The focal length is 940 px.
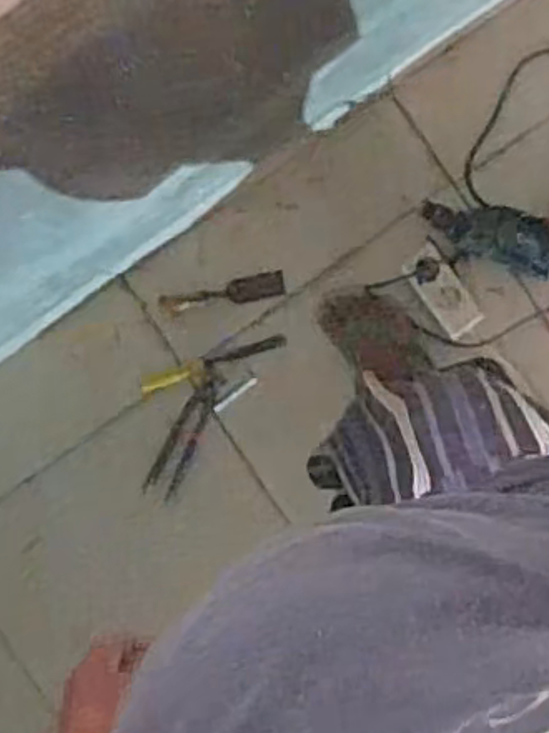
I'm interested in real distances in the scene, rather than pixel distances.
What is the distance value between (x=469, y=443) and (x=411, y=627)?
0.866 ft

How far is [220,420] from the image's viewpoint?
1.49 m

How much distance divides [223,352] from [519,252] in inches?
18.82

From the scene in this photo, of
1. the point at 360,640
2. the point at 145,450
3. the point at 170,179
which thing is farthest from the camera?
the point at 145,450

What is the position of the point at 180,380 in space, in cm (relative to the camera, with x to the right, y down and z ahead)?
(-14.8, 2.2, 149.8)

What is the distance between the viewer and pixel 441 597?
380mm

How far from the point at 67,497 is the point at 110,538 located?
99 millimetres

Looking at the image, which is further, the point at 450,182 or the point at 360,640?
the point at 450,182

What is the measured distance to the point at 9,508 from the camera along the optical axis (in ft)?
5.15

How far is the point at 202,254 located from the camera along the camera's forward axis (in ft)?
4.92

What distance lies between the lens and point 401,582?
1.290ft

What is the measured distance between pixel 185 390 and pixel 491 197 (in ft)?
1.83

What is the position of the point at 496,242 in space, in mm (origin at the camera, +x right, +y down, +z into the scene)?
(332, -185, 1395)

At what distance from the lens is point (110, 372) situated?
1.51 m

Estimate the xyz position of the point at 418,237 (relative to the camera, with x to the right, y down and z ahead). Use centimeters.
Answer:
(21.3, -19.0, 138.4)

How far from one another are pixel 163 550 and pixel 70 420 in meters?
0.26

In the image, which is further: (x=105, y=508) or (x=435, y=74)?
(x=105, y=508)

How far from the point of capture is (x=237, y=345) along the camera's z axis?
4.835 ft

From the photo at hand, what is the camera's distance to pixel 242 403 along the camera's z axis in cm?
148.0

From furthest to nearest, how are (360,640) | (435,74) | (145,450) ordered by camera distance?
(145,450)
(435,74)
(360,640)

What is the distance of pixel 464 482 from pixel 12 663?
1.23m

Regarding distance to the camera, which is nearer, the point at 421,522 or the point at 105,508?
the point at 421,522

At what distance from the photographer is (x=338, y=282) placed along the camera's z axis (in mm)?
1401
